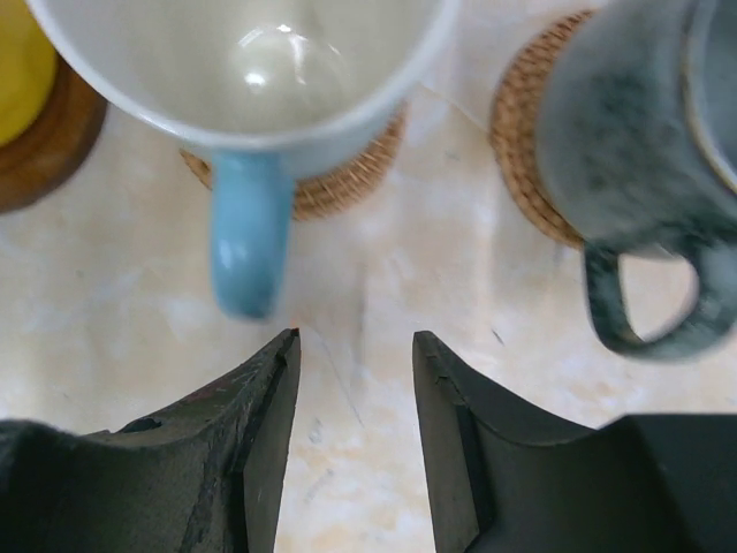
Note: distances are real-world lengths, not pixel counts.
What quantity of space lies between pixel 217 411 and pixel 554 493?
59mm

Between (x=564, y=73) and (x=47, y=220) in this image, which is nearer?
(x=564, y=73)

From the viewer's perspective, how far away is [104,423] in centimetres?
18.8

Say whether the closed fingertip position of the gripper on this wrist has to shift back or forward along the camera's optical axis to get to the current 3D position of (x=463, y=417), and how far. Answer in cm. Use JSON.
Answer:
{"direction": "back", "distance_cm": 6.7}

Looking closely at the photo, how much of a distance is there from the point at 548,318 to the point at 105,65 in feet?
0.616

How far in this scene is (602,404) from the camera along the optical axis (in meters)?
0.210

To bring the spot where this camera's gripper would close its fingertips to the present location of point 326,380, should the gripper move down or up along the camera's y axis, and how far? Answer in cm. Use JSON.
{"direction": "down", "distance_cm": 2.4}

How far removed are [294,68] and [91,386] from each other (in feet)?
0.517

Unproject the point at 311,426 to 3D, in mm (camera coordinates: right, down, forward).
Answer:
(-25, 64, 197)

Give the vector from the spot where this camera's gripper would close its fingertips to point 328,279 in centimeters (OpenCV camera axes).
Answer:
(-1.3, -2.1, 4.5)

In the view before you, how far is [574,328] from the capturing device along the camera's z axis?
207mm

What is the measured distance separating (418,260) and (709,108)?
11.4cm

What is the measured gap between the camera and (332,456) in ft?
0.651

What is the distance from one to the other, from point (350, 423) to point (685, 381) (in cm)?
16.1

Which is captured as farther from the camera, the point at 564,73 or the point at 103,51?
the point at 564,73

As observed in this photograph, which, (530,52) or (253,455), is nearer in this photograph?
(253,455)

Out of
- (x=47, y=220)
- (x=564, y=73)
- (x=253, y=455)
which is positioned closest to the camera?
(x=253, y=455)

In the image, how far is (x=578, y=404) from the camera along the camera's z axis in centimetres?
20.9

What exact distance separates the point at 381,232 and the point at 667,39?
11.6cm

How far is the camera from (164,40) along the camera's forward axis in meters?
0.136

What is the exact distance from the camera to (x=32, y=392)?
7.27 inches

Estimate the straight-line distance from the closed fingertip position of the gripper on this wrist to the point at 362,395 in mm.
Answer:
58

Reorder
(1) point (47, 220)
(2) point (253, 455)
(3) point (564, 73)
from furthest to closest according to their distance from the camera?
(1) point (47, 220) → (3) point (564, 73) → (2) point (253, 455)

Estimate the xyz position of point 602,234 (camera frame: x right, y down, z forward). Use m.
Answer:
(0.082, -0.016, 0.157)

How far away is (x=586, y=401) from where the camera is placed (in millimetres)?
209

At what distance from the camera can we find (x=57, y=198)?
0.595 feet

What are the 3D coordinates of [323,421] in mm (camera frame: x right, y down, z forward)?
(-20, 62, 197)
